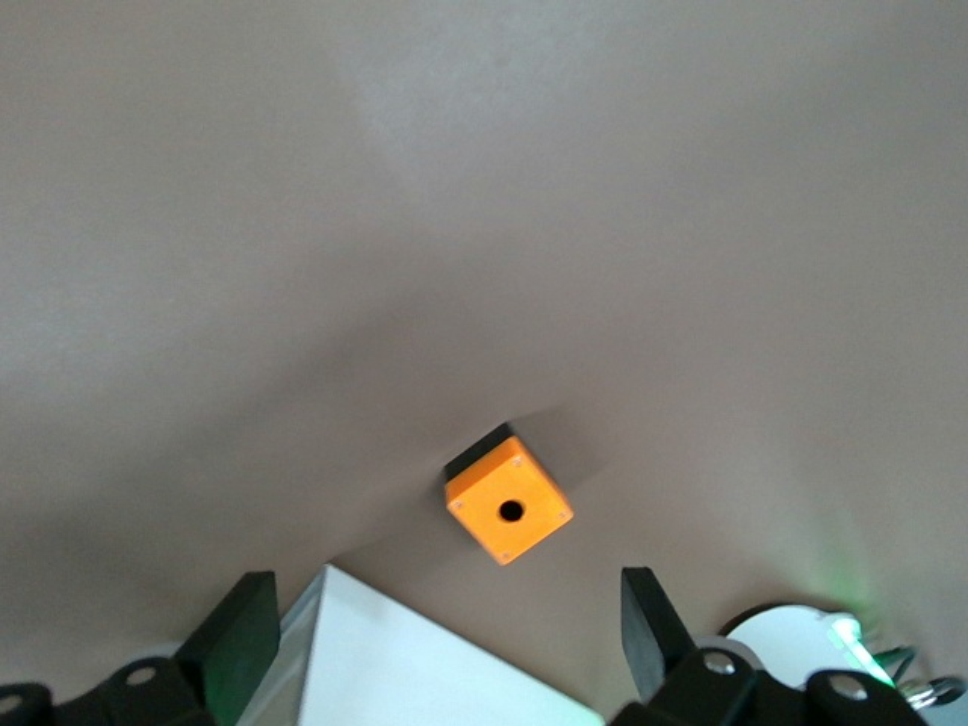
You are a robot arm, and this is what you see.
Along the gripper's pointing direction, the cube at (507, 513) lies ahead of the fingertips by 0.307 meters.
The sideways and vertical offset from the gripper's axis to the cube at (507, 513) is 0.030 meters right and 0.098 meters down.
